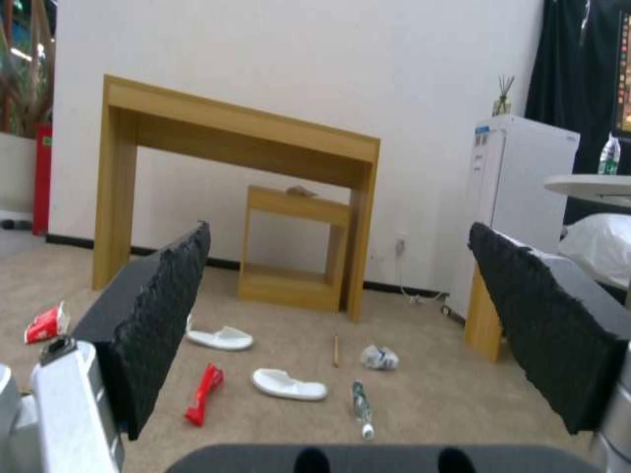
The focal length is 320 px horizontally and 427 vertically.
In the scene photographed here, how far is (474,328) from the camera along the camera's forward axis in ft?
5.726

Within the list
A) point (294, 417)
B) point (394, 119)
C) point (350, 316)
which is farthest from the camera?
point (394, 119)

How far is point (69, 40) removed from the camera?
1919 millimetres

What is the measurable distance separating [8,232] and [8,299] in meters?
1.102

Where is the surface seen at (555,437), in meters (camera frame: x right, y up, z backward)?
(0.883, -0.544, -1.121)

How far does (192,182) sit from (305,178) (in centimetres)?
80.2

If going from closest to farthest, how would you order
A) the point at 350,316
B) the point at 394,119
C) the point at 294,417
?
the point at 294,417 → the point at 350,316 → the point at 394,119

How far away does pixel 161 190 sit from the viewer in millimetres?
2111

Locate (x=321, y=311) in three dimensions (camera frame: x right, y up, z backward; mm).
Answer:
(47, -318, -1833)

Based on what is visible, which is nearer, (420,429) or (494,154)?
(420,429)

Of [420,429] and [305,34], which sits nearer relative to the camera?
[420,429]

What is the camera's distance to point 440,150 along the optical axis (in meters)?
2.400

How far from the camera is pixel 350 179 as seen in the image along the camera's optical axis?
6.600ft

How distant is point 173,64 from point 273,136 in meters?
0.956

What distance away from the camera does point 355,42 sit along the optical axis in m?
2.204

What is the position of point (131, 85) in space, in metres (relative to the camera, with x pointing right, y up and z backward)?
(-0.853, 0.538, -1.455)

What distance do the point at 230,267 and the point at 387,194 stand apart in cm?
122.5

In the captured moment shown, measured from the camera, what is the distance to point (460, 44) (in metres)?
2.330

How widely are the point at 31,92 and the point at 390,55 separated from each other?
2564 millimetres

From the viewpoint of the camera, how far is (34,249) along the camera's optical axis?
73.26 inches

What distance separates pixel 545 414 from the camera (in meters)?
1.248

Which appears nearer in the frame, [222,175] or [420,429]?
[420,429]

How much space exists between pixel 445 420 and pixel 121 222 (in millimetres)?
1742
